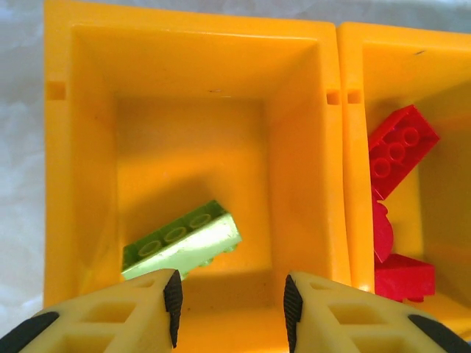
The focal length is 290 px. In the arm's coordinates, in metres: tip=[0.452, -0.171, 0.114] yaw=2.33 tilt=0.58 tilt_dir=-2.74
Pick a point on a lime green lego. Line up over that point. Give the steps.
Lime green lego: pixel (185, 244)
Spot straight below the gripper: (209, 255)
Error right in the picture ≈ -0.012 m
Error up in the picture ≈ 0.006 m
Picture right, in the arm's axes = (cos(yaw), sin(yaw)) = (cos(2.33), sin(2.33)) = (-0.688, 0.725)
Picture up, in the arm's axes = (-sin(yaw), cos(yaw)) = (-0.725, -0.688)
Move = error right · picture right + error up · picture up = -0.012 · (-0.688, 0.725) + 0.006 · (-0.725, -0.688) = (0.004, -0.013) m
Goal = tip + move = (0.452, -0.171) + (0.004, -0.013) = (0.456, -0.184) m
Length of the move = √(0.004² + (-0.013)²) = 0.014 m
Already lined up (within 0.02 m)? 0.014 < 0.02, so yes
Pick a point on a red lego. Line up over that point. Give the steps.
Red lego: pixel (402, 140)
Spot straight below the gripper: (209, 255)
Error right in the picture ≈ 0.133 m
Error up in the picture ≈ 0.070 m
Picture right, in the arm's axes = (cos(yaw), sin(yaw)) = (cos(2.33), sin(2.33)) = (-0.688, 0.725)
Picture up, in the arm's axes = (-sin(yaw), cos(yaw)) = (-0.725, -0.688)
Move = error right · picture right + error up · picture up = 0.133 · (-0.688, 0.725) + 0.070 · (-0.725, -0.688) = (-0.142, 0.048) m
Goal = tip + move = (0.452, -0.171) + (-0.142, 0.048) = (0.310, -0.123) m
Length of the move = √((-0.142)² + 0.048²) = 0.150 m
Already lined up (within 0.02 m)? 0.150 ≥ 0.02, so no
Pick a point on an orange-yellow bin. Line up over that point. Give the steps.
Orange-yellow bin: pixel (177, 110)
Spot straight below the gripper: (209, 255)
Error right in the picture ≈ -0.016 m
Error up in the picture ≈ 0.086 m
Picture right, in the arm's axes = (cos(yaw), sin(yaw)) = (cos(2.33), sin(2.33)) = (-0.688, 0.725)
Picture up, in the arm's axes = (-sin(yaw), cos(yaw)) = (-0.725, -0.688)
Move = error right · picture right + error up · picture up = -0.016 · (-0.688, 0.725) + 0.086 · (-0.725, -0.688) = (-0.051, -0.071) m
Goal = tip + move = (0.452, -0.171) + (-0.051, -0.071) = (0.401, -0.242) m
Length of the move = √((-0.051)² + (-0.071)²) = 0.087 m
Already lined up (within 0.02 m)? 0.087 ≥ 0.02, so no
